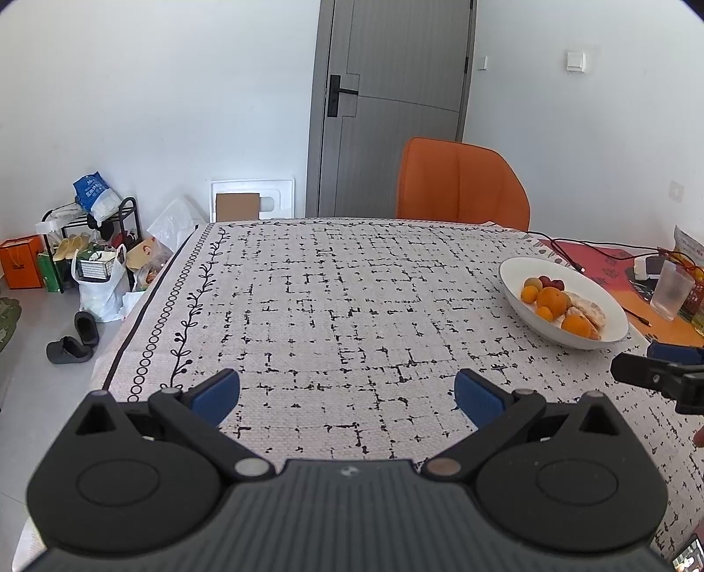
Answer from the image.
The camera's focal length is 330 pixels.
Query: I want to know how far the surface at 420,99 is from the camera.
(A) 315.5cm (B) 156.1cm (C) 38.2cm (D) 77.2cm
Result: (B) 156.1cm
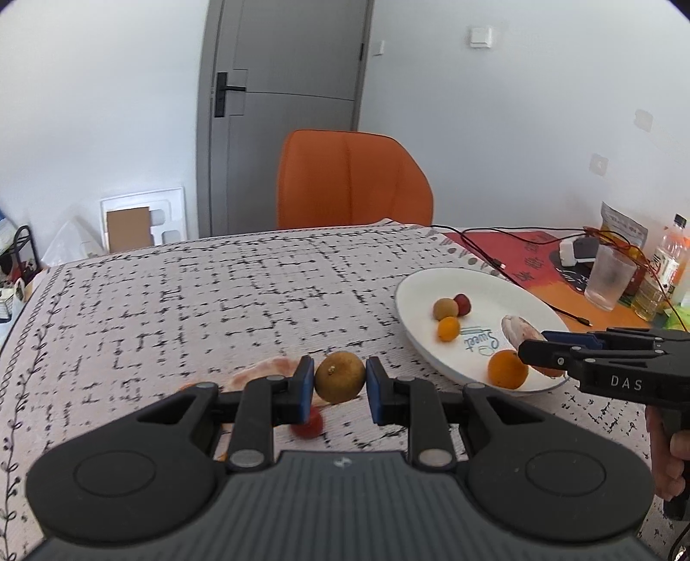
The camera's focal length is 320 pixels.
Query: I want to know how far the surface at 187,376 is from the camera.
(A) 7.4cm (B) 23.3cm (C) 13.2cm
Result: (B) 23.3cm
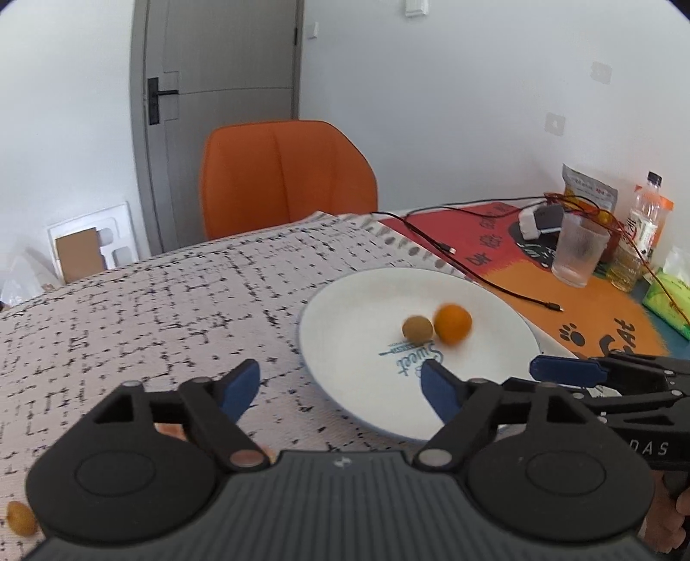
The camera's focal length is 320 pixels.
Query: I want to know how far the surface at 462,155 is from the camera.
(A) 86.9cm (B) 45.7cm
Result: (A) 86.9cm
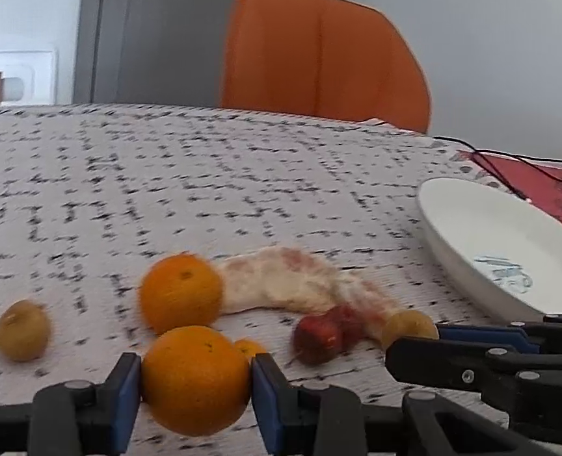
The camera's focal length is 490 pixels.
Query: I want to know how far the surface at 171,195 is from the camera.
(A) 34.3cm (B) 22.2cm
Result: (A) 34.3cm
